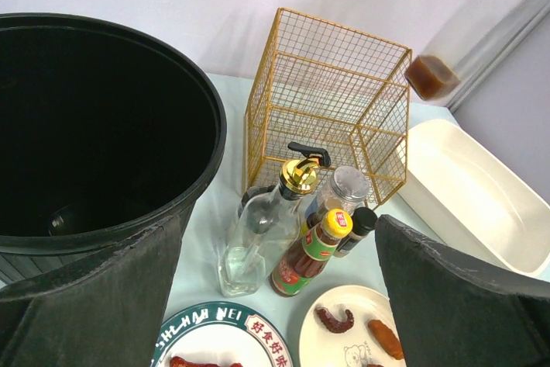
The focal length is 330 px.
Suppose the lens faces north horizontally: is the black-lidded jar at (364,217) more to the west or east of the image centre?

east

Is the black-lidded jar at (364,217)'s pixel x-coordinate greater than half the image width?

yes

